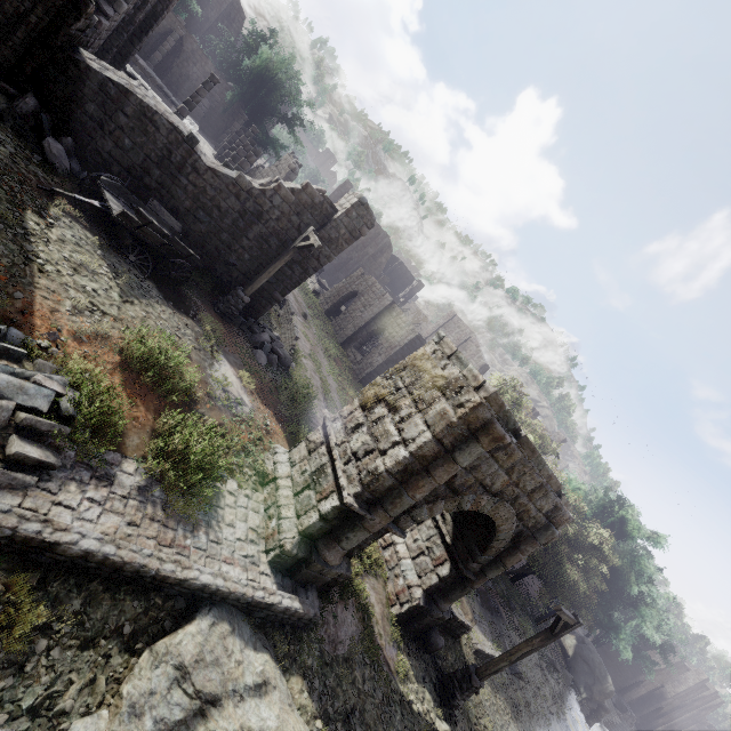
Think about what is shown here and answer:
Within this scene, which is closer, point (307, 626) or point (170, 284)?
point (307, 626)

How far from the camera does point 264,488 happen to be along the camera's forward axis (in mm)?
9438

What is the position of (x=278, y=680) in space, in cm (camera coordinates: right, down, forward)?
(-164, 591, 686)

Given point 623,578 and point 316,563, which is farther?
point 623,578

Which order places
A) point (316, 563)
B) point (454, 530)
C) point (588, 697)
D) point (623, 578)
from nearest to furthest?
point (316, 563)
point (454, 530)
point (623, 578)
point (588, 697)

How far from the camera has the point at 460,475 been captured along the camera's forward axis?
8.44 m

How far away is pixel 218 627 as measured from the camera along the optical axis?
20.7 ft

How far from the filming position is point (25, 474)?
516 centimetres

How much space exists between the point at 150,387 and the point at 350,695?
813 centimetres

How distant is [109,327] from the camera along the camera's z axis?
791cm

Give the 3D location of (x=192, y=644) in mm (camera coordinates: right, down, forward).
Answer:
(-2741, 4423, 5789)

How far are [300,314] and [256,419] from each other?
53.0 feet

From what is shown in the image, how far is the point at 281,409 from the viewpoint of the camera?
1285 centimetres

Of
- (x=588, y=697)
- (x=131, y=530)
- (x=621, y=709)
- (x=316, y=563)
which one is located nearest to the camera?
(x=131, y=530)

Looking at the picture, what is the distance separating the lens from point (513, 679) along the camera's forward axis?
18984mm

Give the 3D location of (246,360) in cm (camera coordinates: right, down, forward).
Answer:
(-431, -19, 1320)

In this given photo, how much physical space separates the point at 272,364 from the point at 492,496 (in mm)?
9642

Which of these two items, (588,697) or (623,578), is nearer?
(623,578)

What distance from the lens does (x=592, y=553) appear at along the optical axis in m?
21.9

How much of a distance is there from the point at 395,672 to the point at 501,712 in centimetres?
1016

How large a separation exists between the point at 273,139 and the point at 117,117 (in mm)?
31264

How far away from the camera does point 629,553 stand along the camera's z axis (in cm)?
2905

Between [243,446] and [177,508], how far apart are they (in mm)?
2811
